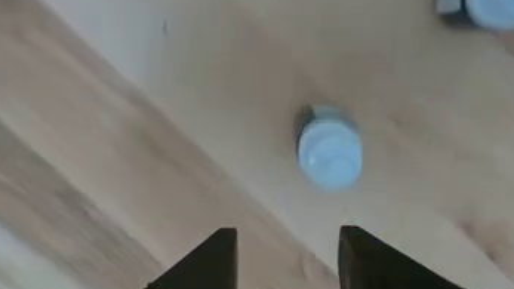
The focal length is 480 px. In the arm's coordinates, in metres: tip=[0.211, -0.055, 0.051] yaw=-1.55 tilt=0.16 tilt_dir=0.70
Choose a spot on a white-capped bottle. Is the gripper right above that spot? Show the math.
White-capped bottle: at (329, 150)
Going straight down, the gripper lands at: (295, 184)
Error right in the image ≈ 0.008 m
Error up in the image ≈ 0.020 m
Image right, in the arm's axes = (cos(yaw), sin(yaw)) = (cos(-1.55), sin(-1.55)) = (0.021, -1.000)
Image up, in the arm's axes = (-sin(yaw), cos(yaw)) = (1.000, 0.021)
Move = error right × image right + error up × image up = 0.008 × (0.021, -1.000) + 0.020 × (1.000, 0.021) = (0.020, -0.008) m
Goal = tip + move = (0.211, -0.055) + (0.020, -0.008) = (0.231, -0.063) m
Length of the move = √(0.020² + (-0.008)²) = 0.022 m
Lined up (within 0.02 m)? 0.022 ≥ 0.02, so no
